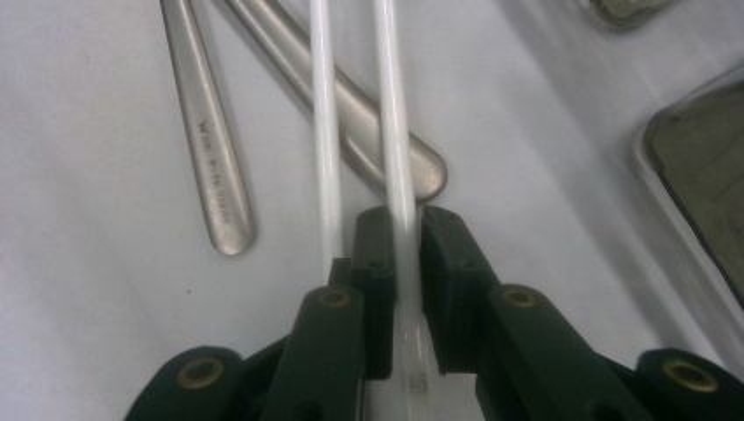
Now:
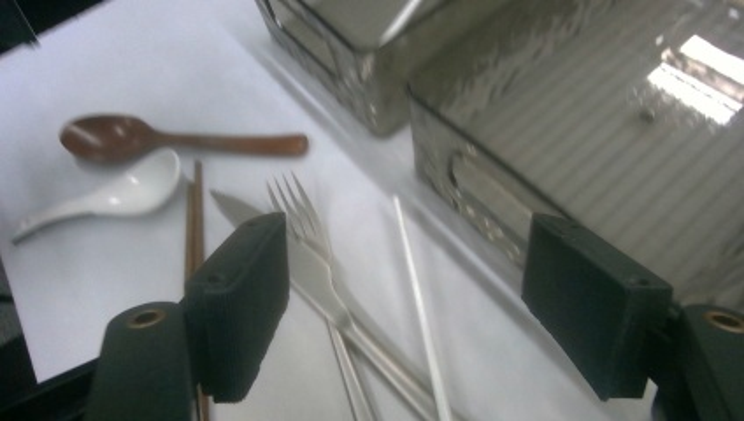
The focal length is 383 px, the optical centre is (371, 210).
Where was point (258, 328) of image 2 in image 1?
on the gripper
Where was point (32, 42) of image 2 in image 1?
out of view
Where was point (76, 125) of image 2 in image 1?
out of view
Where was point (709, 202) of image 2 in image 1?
out of view
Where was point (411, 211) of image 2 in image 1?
out of view
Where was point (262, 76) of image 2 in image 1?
out of view
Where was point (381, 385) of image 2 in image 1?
[232, 30]
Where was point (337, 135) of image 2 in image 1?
out of view
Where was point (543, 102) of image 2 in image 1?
out of view
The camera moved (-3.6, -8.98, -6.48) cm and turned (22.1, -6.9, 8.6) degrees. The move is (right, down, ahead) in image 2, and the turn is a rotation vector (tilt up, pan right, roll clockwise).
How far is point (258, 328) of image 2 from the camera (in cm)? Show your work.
Match in image 1: it moves with the camera, so can't triangulate
Depth ≈ 7.5 cm
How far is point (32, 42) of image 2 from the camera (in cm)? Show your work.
Match in image 1: out of view, so can't triangulate
Depth ≈ 17.3 cm
